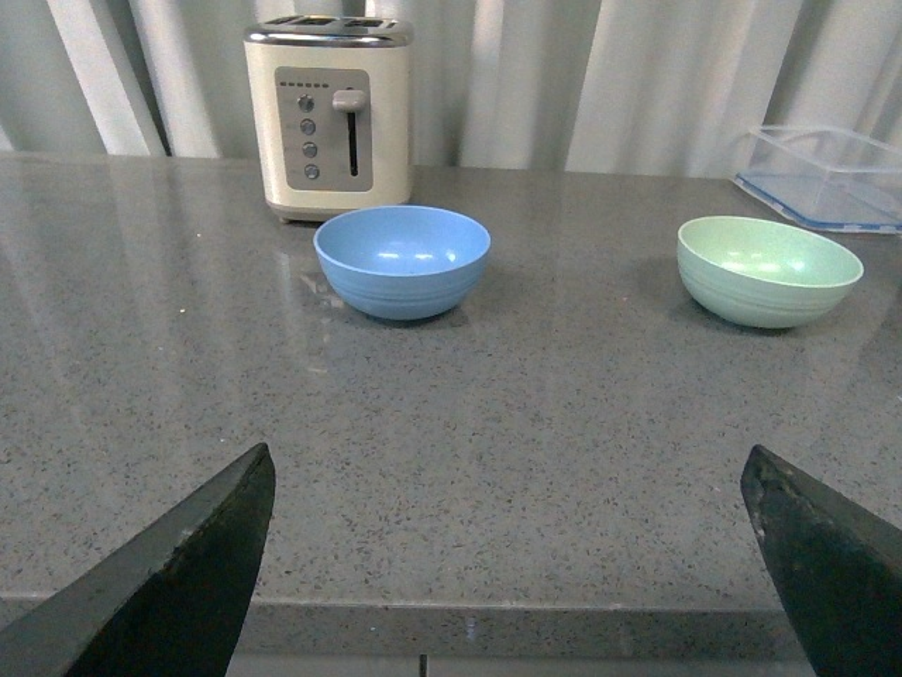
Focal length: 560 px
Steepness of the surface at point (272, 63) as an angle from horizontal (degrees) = 90
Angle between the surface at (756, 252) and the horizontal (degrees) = 57
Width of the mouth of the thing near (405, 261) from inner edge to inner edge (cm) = 12.9
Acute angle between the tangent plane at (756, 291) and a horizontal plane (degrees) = 74
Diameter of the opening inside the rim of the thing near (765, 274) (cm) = 12.5
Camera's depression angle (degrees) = 31
